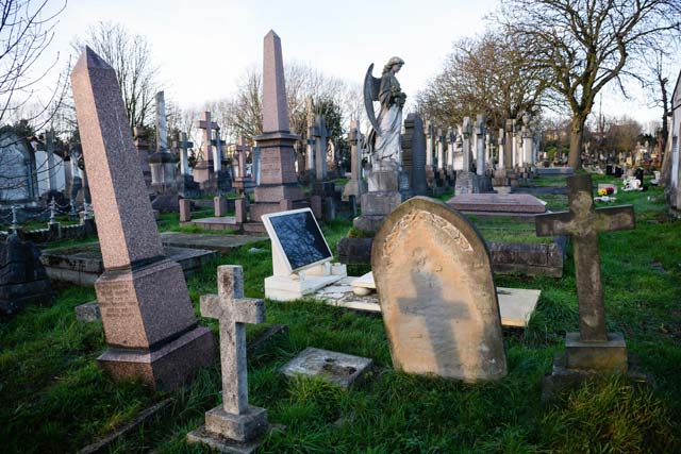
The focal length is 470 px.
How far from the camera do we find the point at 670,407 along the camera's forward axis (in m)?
2.58

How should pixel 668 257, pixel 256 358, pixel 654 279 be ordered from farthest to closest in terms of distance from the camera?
pixel 668 257, pixel 654 279, pixel 256 358

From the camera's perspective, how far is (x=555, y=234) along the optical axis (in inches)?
124

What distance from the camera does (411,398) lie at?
3.22m

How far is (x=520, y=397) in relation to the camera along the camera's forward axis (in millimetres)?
3098

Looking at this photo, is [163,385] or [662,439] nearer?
[662,439]

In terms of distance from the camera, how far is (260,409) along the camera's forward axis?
8.89 feet

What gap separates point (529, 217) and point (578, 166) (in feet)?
76.3

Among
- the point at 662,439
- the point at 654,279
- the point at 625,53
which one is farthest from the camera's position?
the point at 625,53

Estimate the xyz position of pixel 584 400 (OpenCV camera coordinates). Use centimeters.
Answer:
(143, 101, 272)

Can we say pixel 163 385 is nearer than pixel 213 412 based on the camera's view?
No

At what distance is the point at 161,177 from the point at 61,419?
574 inches

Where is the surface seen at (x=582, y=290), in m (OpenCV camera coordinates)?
(1.58, 0.42, 3.05)

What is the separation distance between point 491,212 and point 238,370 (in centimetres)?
816

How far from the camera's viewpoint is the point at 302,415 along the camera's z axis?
291cm

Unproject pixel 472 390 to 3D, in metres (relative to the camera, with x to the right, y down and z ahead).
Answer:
(0.92, 1.14, 3.25)

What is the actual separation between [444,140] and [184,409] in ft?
81.4

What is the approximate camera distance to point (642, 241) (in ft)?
30.1

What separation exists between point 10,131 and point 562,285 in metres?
6.63

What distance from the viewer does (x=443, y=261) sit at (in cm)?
336

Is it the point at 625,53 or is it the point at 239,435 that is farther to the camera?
the point at 625,53

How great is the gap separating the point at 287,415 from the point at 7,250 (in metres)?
4.77

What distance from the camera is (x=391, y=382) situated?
3.43 metres
